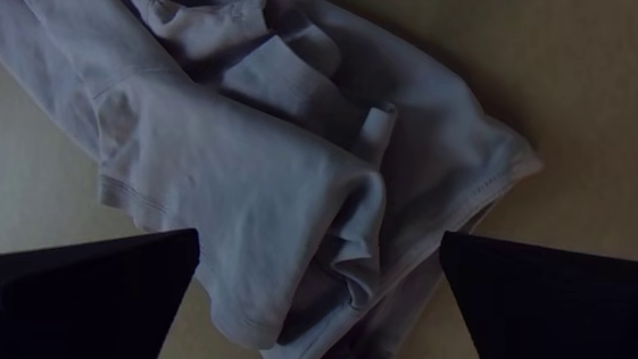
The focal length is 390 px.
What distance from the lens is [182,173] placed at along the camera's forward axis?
0.650 feet

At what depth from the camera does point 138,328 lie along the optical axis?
0.249 feet

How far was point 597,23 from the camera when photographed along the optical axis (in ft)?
0.616

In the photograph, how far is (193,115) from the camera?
0.186 m

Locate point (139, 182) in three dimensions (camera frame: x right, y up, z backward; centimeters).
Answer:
(-10.3, -0.3, -20.9)

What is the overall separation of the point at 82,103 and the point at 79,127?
1.8 cm

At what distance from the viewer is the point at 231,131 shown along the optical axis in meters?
0.181

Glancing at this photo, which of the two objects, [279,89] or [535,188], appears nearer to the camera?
[279,89]

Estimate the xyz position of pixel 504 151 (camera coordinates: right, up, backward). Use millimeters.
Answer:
(92, 12, -180)

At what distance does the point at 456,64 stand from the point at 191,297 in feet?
0.720

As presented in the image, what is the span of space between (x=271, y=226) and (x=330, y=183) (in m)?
0.036

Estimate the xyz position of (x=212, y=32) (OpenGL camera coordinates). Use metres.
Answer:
(-0.058, 0.078, -0.194)

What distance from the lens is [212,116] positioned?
18.3 centimetres

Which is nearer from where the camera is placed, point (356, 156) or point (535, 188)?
point (356, 156)

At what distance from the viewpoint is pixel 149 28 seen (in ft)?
0.669

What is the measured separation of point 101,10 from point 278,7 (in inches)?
4.73

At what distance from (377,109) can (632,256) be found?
20.2 centimetres

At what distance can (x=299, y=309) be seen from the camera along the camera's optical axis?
0.197 m

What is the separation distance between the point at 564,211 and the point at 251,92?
19.2 cm

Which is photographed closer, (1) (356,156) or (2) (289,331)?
(1) (356,156)

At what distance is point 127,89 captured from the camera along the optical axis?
0.643ft
